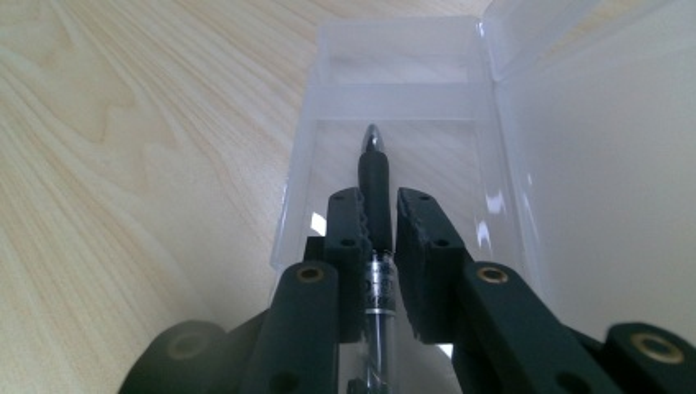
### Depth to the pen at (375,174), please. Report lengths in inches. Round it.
4

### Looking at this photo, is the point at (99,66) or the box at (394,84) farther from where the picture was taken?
point at (99,66)

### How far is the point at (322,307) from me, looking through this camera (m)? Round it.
0.06

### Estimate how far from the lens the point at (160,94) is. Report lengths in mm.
176

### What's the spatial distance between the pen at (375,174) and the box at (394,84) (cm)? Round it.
7

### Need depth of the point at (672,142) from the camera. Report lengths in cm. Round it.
14

